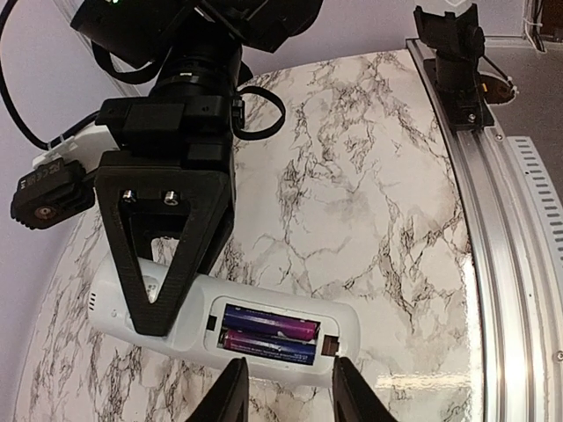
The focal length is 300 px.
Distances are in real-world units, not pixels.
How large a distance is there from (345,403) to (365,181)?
1.013 feet

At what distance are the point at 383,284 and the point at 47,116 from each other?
2.405 ft

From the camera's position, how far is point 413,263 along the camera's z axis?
10.85 inches

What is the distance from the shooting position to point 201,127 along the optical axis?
0.404 feet

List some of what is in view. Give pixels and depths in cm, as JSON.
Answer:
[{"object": "aluminium rail", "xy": [492, 229], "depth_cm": 26.2}, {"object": "white remote control", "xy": [263, 338], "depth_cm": 12.8}, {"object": "marble table", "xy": [370, 220], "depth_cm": 31.9}]

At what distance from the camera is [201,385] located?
27.1 cm

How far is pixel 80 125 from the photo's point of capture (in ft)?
0.446

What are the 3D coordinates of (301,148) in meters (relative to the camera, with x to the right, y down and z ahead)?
(0.021, -0.100, 0.424)

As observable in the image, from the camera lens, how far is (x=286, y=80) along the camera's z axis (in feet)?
1.838

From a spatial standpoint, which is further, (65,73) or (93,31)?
(65,73)

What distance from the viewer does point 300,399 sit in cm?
23.6

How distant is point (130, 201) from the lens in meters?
0.125

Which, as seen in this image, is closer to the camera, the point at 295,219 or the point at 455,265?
the point at 455,265

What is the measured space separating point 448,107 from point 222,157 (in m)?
0.375

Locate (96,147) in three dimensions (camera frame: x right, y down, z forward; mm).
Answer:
(-111, -41, 145)

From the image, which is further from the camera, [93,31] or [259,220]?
[259,220]

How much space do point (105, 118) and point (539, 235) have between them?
37.6cm

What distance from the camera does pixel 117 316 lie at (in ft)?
0.399
